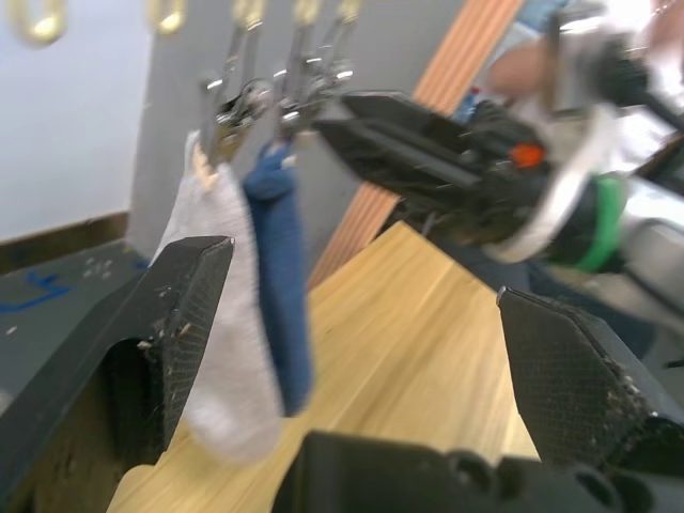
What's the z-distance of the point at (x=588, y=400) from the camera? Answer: It's 72 mm away.
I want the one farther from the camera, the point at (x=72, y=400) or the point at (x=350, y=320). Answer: I'd go with the point at (x=350, y=320).
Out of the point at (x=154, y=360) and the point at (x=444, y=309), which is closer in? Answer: the point at (x=154, y=360)
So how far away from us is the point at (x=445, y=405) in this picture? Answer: It's roughly 375 mm from the lens.
